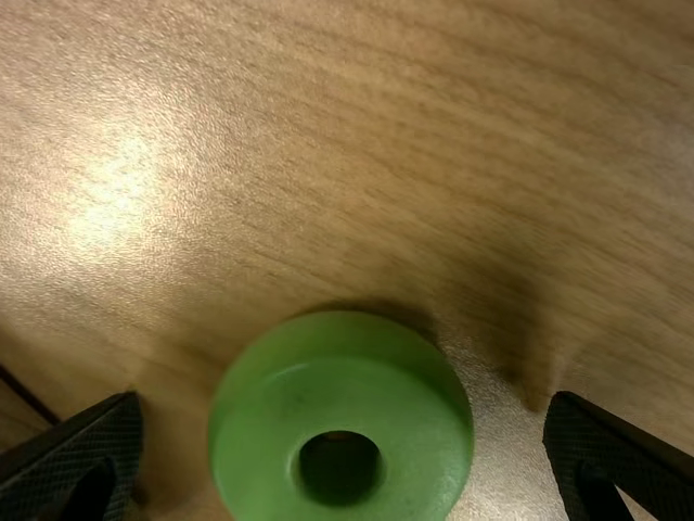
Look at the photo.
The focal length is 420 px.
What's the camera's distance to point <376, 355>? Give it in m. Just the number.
0.074

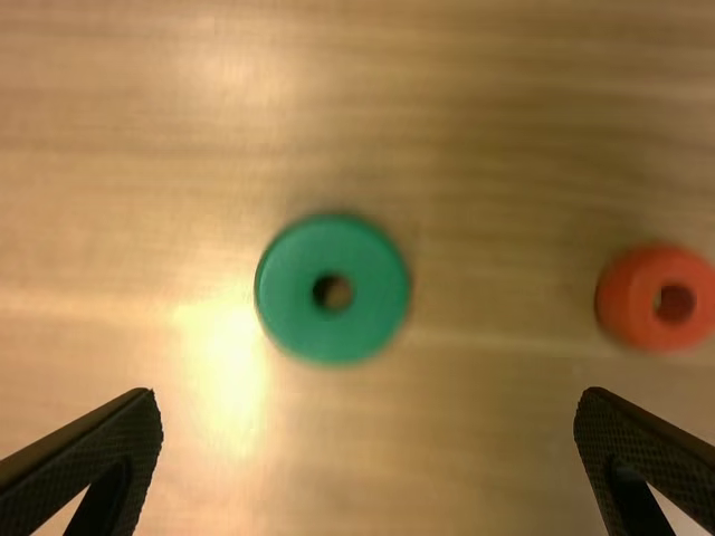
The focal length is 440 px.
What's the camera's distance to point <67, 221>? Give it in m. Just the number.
0.173

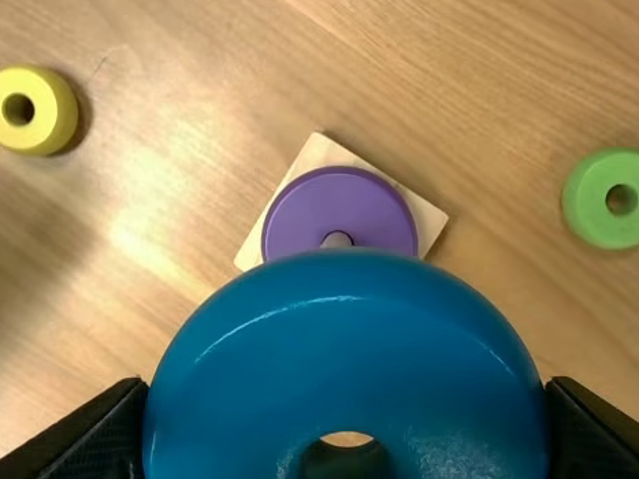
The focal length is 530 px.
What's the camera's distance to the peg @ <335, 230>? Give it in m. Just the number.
0.258

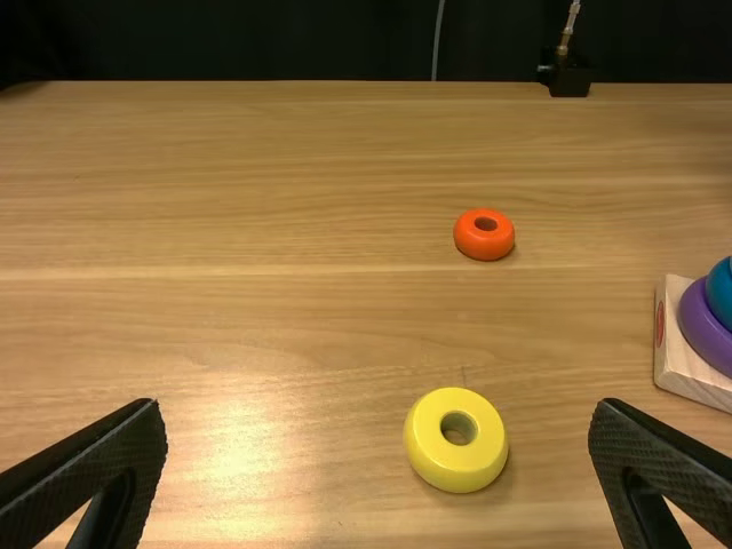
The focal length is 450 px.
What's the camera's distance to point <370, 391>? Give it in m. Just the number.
0.241

